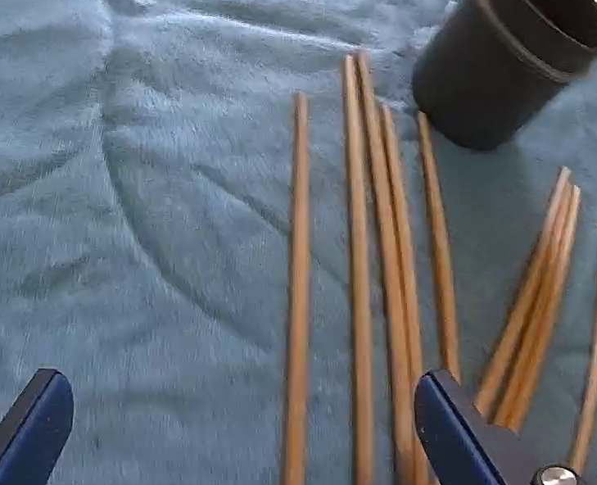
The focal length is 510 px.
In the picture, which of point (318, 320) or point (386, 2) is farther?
point (386, 2)

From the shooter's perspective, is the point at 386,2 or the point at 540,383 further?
the point at 386,2

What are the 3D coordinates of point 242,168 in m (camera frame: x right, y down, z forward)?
(-0.026, -0.034, 0.231)

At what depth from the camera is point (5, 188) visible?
0.635ft

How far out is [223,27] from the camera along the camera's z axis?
0.873 ft

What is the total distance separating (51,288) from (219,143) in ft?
0.34

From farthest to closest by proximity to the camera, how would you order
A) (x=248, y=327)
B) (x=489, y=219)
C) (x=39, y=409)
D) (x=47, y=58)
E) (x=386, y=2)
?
(x=386, y=2)
(x=489, y=219)
(x=47, y=58)
(x=248, y=327)
(x=39, y=409)

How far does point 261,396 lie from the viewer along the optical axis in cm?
19.2

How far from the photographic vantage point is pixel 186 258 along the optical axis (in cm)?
20.6

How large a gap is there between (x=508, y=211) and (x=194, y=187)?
173 millimetres

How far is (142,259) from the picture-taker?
0.657 ft

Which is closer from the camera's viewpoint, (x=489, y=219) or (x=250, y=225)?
(x=250, y=225)

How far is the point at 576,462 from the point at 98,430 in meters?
0.23

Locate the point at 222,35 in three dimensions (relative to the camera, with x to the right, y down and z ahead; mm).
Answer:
(-41, -116, 263)

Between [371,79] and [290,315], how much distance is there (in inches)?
5.89

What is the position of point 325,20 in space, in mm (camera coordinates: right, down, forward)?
(19, -137, 291)

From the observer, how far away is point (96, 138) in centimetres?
21.6

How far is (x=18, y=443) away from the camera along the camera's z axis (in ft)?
0.27

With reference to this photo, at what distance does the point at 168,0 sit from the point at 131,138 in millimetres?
105

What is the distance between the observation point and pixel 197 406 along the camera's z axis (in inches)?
7.20

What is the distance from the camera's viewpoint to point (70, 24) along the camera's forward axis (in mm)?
240

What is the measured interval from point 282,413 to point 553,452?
5.68 inches

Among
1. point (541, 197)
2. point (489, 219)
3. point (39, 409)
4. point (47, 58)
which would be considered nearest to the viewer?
point (39, 409)
